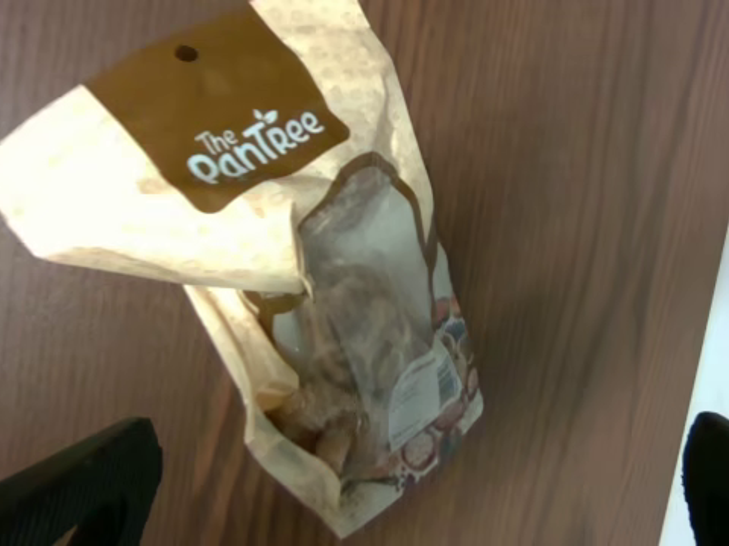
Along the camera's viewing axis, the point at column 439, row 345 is 23.5 cm out.
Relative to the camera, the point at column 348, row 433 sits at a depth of 19.8 cm.
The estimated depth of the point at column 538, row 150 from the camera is 26.5 cm.
